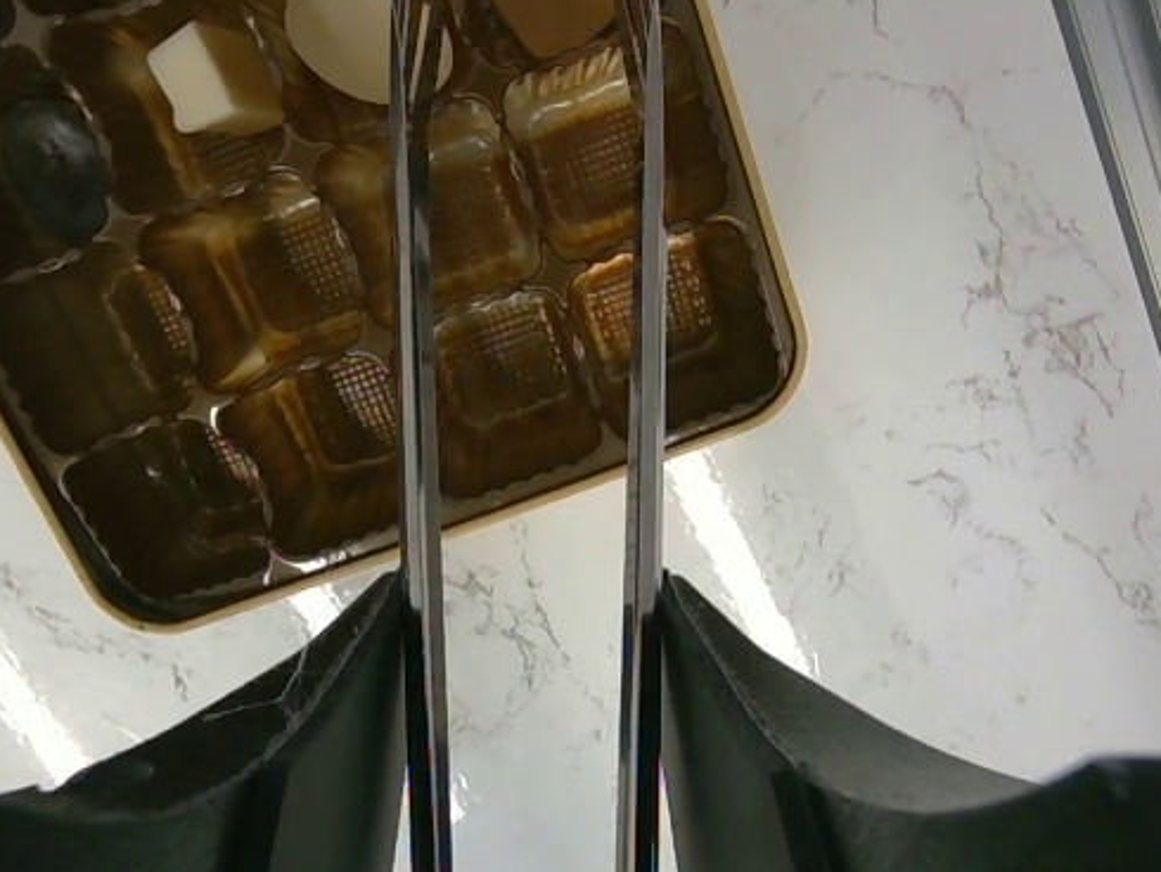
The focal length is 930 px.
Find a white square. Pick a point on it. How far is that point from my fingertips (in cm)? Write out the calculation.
Where the fingertips would meet: at (530, 596), depth ≈ 14.9 cm
White square: at (216, 74), depth ≈ 20.3 cm
Forward = object depth - fingertip depth = 20.3 - 14.9 = 5.4 cm
Right of the fingertips ≈ -7.0 cm
Down from the fingertips ≈ -10.7 cm
Distance = sqrt(forward^2 + right^2 + down^2) = sqrt(5.4^2 + (-7.0)^2 + (-10.7)^2) = 13.9 cm
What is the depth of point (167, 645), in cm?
29.1
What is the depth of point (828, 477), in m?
0.277
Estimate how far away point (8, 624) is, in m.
0.288
